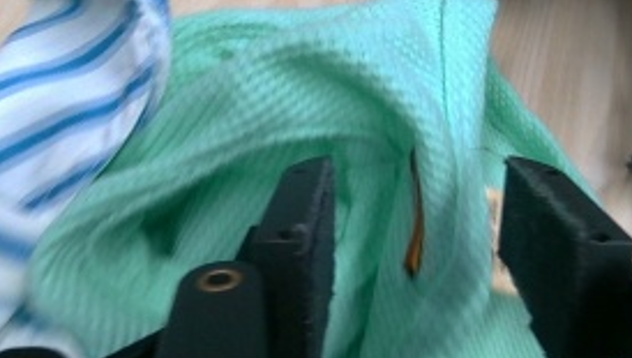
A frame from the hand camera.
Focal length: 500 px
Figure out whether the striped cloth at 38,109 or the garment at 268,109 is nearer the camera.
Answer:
The garment
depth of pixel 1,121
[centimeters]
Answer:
14.4 centimetres
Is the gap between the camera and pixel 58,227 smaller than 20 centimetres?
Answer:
Yes
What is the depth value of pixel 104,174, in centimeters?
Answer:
12.8 centimetres
